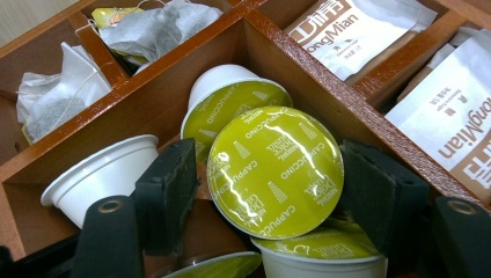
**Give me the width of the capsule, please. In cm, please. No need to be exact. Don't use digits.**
four centimetres

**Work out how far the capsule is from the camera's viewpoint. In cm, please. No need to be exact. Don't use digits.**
nine centimetres

